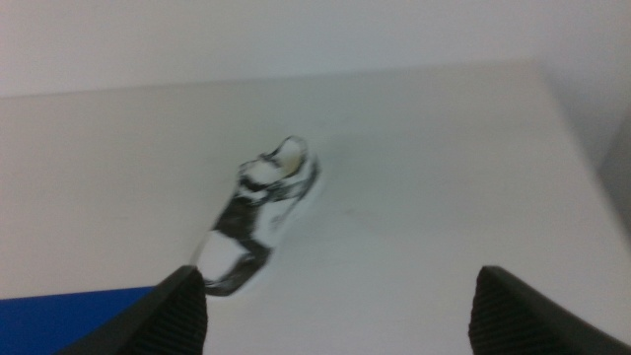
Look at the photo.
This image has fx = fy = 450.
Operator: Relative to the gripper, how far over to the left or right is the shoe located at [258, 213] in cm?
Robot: left by 5.5
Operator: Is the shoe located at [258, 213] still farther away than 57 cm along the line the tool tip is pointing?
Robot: No.
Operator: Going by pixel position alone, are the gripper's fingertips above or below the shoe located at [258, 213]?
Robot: Below.
